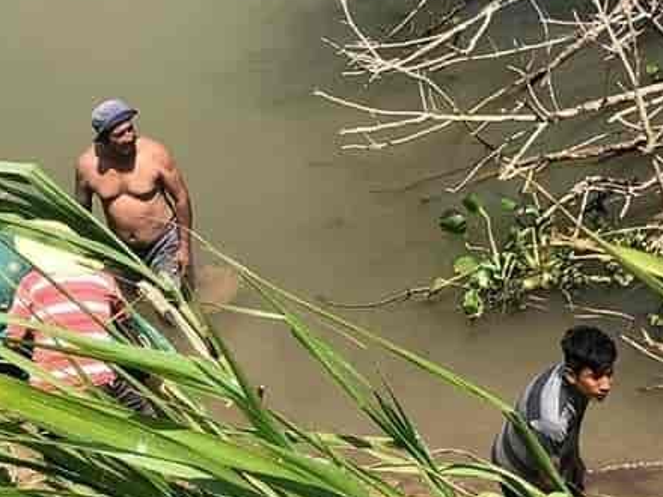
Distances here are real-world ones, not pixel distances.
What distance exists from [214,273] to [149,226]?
3.52 ft

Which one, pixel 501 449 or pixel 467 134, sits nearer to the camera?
pixel 501 449

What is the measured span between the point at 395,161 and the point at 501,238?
3.65 ft

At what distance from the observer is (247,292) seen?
7737 mm

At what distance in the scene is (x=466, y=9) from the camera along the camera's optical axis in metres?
9.94

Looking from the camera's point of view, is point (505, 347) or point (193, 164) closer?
point (505, 347)

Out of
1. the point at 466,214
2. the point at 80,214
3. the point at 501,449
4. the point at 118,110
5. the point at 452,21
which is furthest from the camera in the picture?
the point at 452,21

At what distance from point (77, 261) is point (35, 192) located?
0.15 m

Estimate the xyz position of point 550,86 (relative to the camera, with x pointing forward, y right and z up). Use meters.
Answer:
(7.92, 1.34, 0.99)

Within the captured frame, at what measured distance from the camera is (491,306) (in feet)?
24.3

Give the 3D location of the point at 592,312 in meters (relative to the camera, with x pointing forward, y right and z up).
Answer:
(7.29, 1.48, -0.37)

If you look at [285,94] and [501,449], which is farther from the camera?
[285,94]

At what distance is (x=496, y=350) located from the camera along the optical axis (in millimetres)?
7211

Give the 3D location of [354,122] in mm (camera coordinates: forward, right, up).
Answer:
(9133, 161, 909)

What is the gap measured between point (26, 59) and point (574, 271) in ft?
16.1

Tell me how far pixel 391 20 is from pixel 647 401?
172 inches

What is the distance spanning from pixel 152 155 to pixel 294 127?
2497mm

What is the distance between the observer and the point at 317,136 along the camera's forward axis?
9019mm

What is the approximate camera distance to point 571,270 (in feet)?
24.1

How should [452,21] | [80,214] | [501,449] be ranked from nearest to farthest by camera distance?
[80,214] < [501,449] < [452,21]

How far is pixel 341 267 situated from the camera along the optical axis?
26.4ft

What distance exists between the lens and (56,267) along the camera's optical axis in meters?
4.78

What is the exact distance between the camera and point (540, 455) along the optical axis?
182 centimetres
